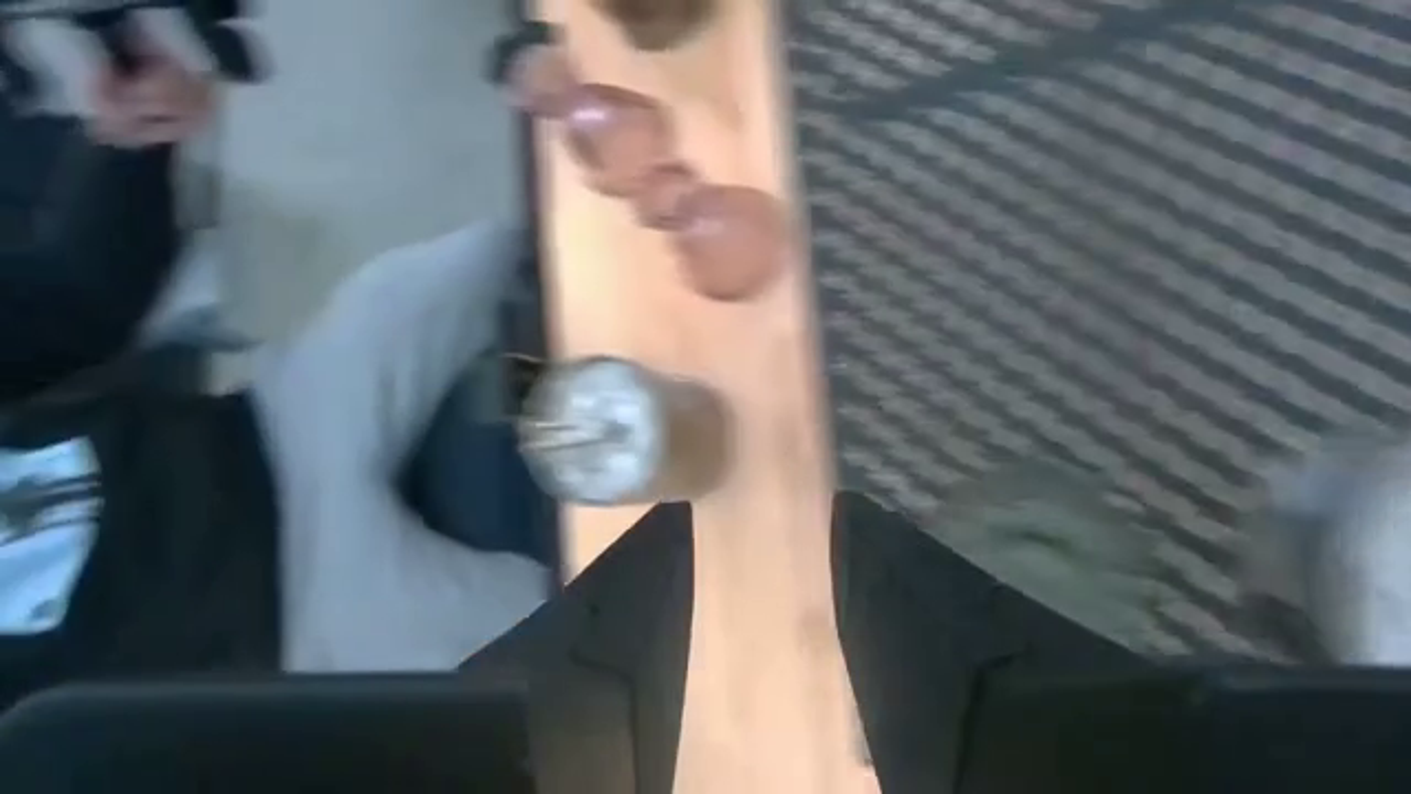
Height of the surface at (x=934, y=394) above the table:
0.020 metres
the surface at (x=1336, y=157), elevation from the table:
0.000 metres
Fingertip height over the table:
0.285 metres
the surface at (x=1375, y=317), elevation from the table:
0.019 metres
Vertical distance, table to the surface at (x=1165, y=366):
0.035 metres
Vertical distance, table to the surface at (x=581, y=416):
0.090 metres
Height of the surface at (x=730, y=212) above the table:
0.047 metres
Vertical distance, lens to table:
0.389 metres
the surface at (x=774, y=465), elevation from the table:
0.000 metres
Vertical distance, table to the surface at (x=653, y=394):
0.089 metres
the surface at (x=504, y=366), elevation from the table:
0.055 metres
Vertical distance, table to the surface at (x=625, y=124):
0.031 metres
